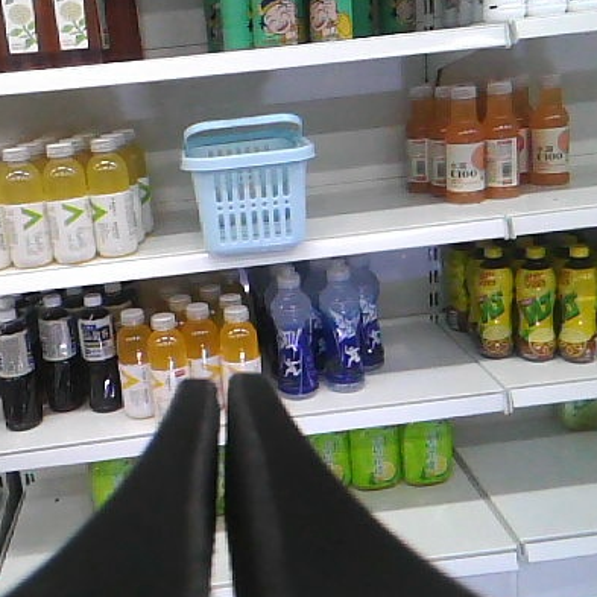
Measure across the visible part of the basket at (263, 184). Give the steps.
Physical size ≈ 16.4 cm
Edge pixels: (193, 192), (306, 180)
Apparent size = √((306 - 193)² + (192 - 180)²) = 114 px
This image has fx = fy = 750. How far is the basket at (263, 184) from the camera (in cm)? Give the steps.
Distance = focal length × physical size / apparent size = 750 × 16.4 / 114 = 107.9 cm
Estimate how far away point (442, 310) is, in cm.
156.2
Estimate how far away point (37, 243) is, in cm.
113.5
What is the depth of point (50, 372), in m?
1.31
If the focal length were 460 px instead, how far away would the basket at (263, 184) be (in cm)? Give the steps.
Distance = focal length × physical size / apparent size = 460 × 16.4 / 114 = 66.2 cm
